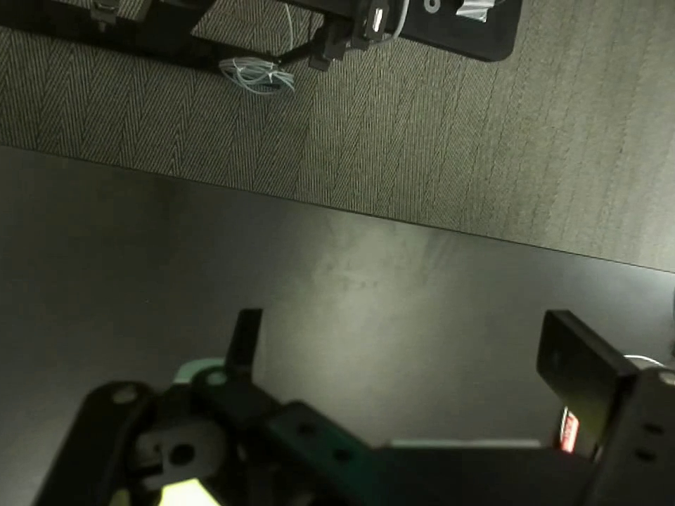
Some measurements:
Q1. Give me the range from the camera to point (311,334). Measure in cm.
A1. 65.2 centimeters

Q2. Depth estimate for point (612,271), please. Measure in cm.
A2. 86.2 centimeters

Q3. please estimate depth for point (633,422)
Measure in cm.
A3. 9.7 centimeters

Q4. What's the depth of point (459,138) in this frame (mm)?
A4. 1523 millimeters

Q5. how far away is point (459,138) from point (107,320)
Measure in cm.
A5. 121.8 centimeters

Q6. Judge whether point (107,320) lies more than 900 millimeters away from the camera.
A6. Nope

